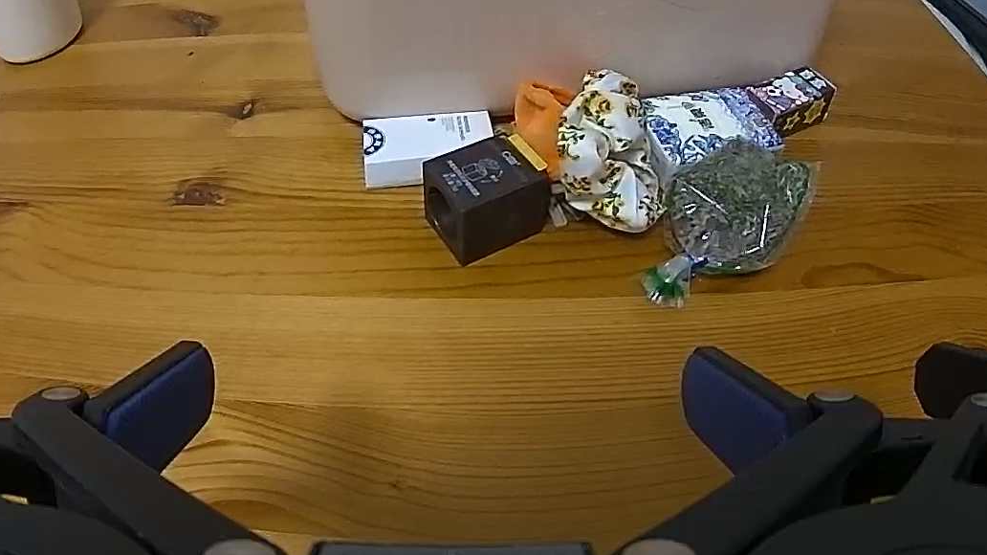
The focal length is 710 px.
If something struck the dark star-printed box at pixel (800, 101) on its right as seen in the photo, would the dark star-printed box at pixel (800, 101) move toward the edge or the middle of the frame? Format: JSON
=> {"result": "the middle"}
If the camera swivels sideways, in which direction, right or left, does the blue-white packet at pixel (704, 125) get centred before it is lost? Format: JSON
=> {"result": "right"}
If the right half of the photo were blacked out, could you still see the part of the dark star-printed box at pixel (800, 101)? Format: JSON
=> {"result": "no"}
